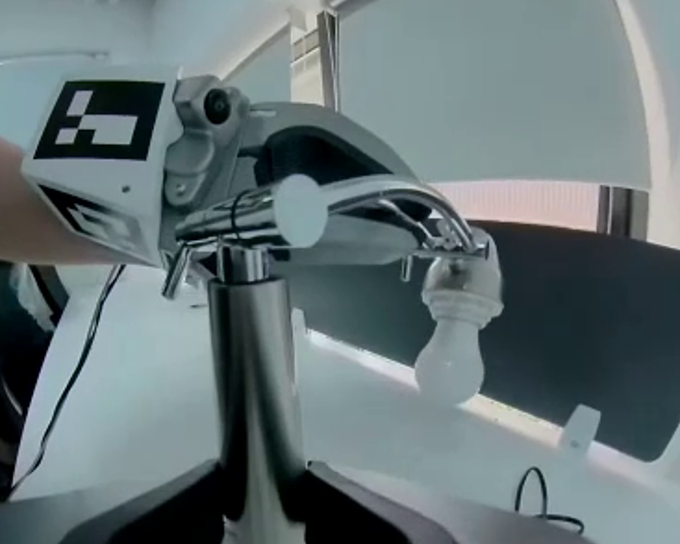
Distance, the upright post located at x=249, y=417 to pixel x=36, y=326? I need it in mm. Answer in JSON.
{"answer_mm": 1795}

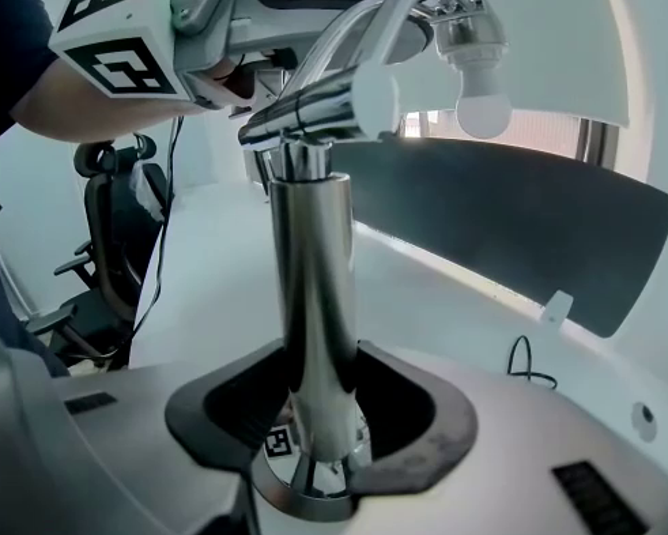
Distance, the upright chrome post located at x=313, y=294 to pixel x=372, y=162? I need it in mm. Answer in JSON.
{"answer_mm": 516}

